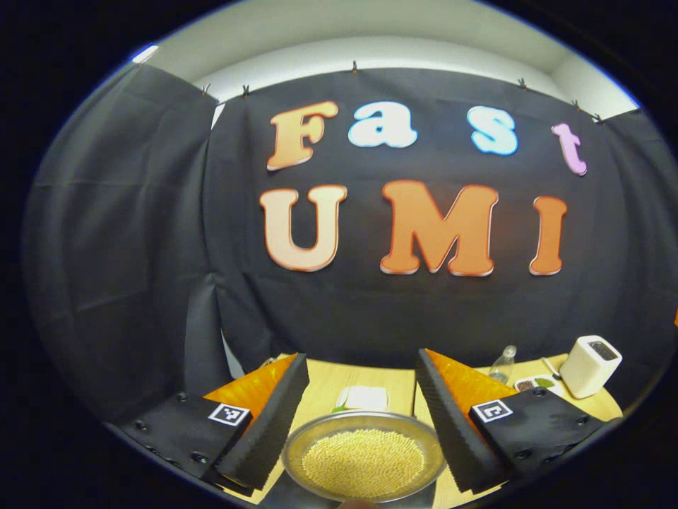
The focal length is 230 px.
As the crow flies, point (486, 247) to the sandwich plate at (360, 398) is five hundred sixty millimetres.
The sandwich plate at (360, 398) and the wooden table at (328, 378) differ in depth, and the closer of them is the sandwich plate.
The camera sees point (486, 247) at a depth of four hundred ninety-three millimetres.
The camera's distance to point (243, 300) is greater than its distance to point (373, 209) by two hundred twenty-eight millimetres.
Along the camera's viewing axis, point (441, 209) is five hundred twenty millimetres out.
Of point (510, 282) and point (482, 348), the camera is farther from point (482, 348).
distance from the wooden table at (328, 378) to point (373, 209) is roughly five hundred sixty-three millimetres
The distance from the camera to point (422, 199) comes out to five hundred twenty-seven millimetres.
